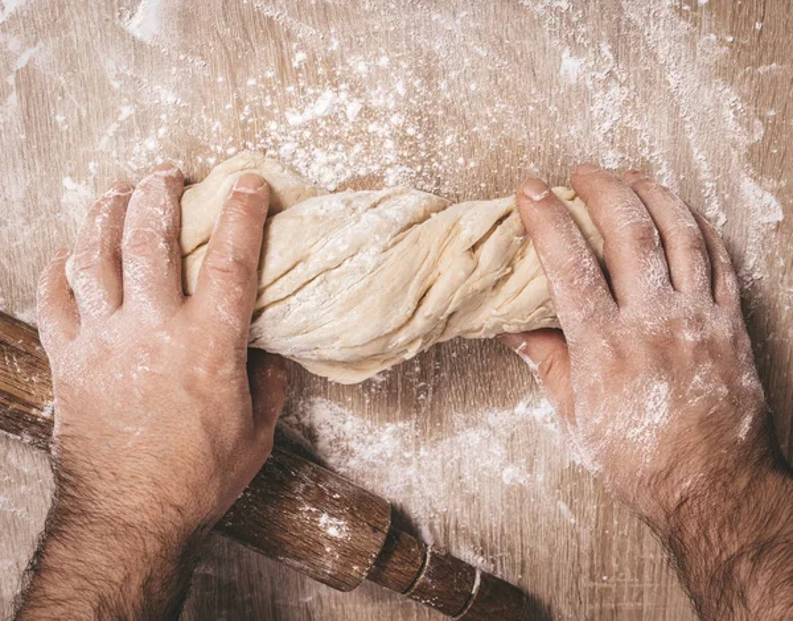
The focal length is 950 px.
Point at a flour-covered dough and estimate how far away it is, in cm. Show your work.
Position in the image: (376, 267)
Opposite edges: (185, 251), (598, 251)
Size in pixels = 598 − 185 = 413 px
Real size ≈ 19.5 cm
Depth = focal length × real size ÷ size in pixels = 950 × 19.5 ÷ 413 = 44.9 cm
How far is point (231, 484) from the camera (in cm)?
45.3
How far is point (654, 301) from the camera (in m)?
0.451
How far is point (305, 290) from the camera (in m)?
0.445
